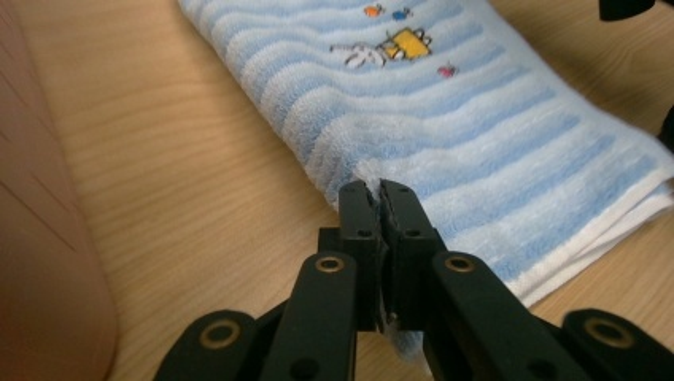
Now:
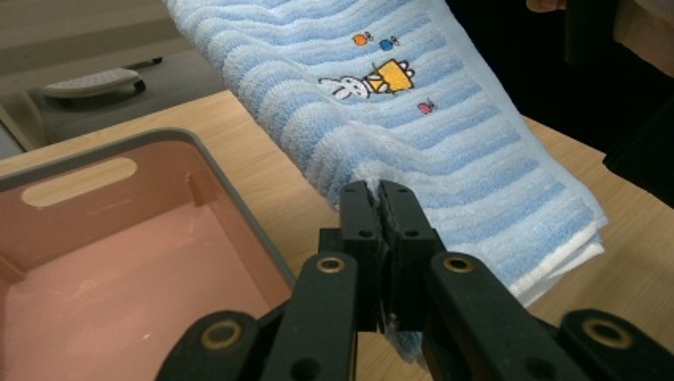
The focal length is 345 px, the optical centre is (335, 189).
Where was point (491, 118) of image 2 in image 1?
moved
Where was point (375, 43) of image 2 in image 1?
moved
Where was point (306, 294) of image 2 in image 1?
on the gripper
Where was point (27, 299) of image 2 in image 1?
out of view
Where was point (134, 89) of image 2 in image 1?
out of view
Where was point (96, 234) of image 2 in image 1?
out of view
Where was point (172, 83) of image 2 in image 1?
out of view
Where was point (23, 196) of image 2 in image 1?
out of view
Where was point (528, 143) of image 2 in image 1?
moved
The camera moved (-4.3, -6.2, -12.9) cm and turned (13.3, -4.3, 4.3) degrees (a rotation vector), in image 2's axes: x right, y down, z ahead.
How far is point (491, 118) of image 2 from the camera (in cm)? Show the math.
Match in image 1: it moved, so can't triangulate
Depth ≈ 18.1 cm
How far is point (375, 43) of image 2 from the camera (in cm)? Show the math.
Match in image 1: it moved, so can't triangulate
Depth ≈ 20.1 cm
